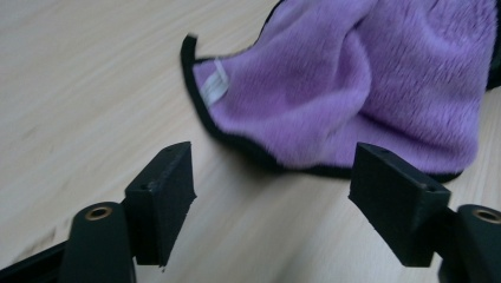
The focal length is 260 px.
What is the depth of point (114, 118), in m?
0.188
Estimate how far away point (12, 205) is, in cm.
15.1
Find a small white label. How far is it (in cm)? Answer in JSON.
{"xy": [214, 87], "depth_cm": 19.6}
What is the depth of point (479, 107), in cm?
14.8
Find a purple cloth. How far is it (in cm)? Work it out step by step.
Position in the image: (362, 71)
Edges: (229, 86), (485, 86)
Size in the image = 485 − 229 = 256 px
Real size ≈ 15.0 cm
Depth = focal length × real size / size in the image = 260 × 15.0 / 256 = 15.2 cm
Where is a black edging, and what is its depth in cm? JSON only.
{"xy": [236, 142], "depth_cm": 16.4}
